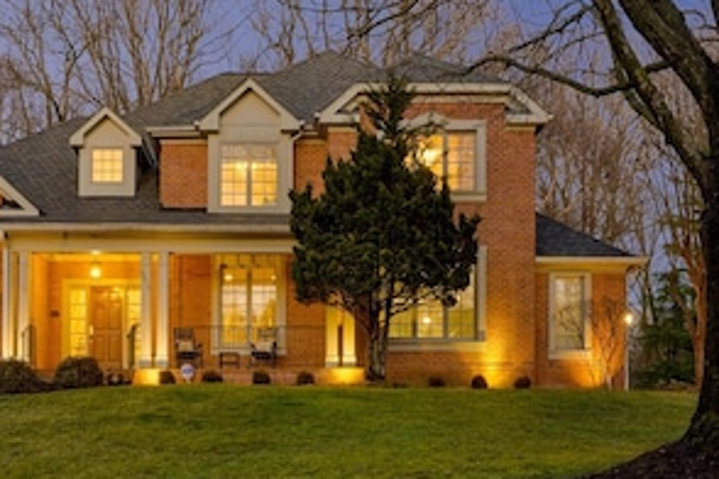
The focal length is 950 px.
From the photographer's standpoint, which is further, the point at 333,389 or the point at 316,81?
the point at 316,81

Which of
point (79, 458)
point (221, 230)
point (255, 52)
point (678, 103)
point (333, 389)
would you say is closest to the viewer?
point (79, 458)

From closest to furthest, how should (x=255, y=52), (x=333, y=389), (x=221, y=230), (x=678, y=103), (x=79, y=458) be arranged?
(x=79, y=458) → (x=333, y=389) → (x=221, y=230) → (x=678, y=103) → (x=255, y=52)

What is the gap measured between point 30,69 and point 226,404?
21277mm

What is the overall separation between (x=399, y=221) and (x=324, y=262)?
1416 millimetres

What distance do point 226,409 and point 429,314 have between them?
7.76 m

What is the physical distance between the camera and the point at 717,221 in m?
6.34

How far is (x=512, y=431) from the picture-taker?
10639 mm

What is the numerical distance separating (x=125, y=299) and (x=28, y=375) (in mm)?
6080

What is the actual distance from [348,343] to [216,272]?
2948mm

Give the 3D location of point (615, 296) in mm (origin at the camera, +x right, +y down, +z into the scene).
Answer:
(4908, 1090, 19334)

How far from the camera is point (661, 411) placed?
13271 mm

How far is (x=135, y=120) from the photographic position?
2088 centimetres

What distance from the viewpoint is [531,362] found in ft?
61.3

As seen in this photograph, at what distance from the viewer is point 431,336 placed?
18.4 metres

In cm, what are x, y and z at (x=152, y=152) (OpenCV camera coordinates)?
(-454, -190, 2040)

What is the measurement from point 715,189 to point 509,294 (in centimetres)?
1231

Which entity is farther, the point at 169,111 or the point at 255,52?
the point at 255,52

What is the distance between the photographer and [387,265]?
15.5 metres

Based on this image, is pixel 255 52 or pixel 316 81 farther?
pixel 255 52

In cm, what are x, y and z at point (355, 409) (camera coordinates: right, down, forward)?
(-7, 203, 1163)

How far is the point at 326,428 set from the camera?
10320 mm

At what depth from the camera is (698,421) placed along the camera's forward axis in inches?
258
